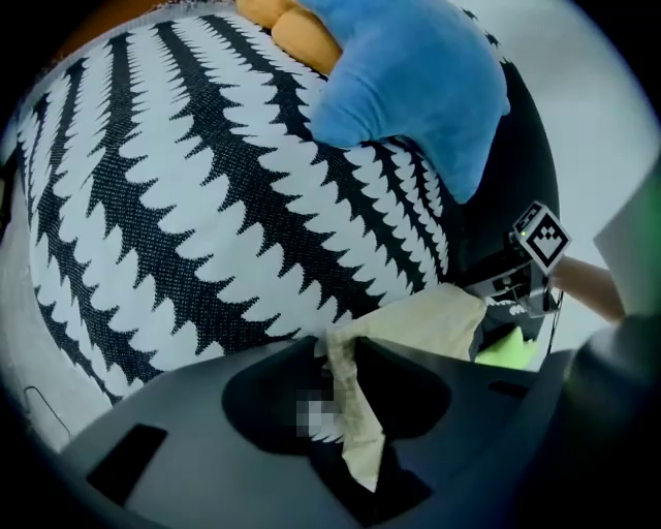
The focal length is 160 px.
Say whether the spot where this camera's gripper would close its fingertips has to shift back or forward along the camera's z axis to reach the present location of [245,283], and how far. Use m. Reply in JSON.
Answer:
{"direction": "back", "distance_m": 0.033}

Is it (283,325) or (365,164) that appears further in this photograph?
(365,164)

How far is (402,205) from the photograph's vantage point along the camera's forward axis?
0.517 ft

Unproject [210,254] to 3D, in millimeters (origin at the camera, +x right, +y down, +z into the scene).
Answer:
(-63, -5, 68)

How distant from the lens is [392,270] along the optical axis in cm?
14.3

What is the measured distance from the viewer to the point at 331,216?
0.109 m

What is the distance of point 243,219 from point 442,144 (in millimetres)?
221

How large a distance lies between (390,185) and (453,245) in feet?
0.649

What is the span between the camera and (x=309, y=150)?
9.9 cm

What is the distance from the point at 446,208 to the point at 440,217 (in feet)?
0.126

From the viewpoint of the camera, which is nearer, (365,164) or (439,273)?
(365,164)

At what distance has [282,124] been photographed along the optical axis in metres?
0.088

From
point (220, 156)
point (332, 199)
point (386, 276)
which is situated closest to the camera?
point (220, 156)

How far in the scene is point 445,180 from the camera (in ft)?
0.583

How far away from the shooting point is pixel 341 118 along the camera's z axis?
0.097 meters

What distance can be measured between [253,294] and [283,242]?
3.5 cm

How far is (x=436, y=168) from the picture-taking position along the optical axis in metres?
0.177

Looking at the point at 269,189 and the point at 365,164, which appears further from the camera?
the point at 365,164

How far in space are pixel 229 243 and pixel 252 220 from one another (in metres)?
0.018

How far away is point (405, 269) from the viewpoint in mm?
154

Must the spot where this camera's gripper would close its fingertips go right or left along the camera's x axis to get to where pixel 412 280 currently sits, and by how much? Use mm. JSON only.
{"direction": "right", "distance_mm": 80}

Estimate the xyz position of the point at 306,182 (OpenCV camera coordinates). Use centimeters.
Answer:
(-1.8, -5.5, 9.8)

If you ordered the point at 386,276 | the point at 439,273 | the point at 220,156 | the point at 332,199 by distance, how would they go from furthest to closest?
the point at 439,273 → the point at 386,276 → the point at 332,199 → the point at 220,156

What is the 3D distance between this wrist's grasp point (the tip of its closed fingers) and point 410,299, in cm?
8.8

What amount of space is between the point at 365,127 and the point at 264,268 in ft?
0.454

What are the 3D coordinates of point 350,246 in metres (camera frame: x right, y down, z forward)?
(0.014, -0.013, 0.116)

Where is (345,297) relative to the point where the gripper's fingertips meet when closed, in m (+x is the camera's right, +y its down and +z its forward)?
(0.002, -0.029, 0.002)
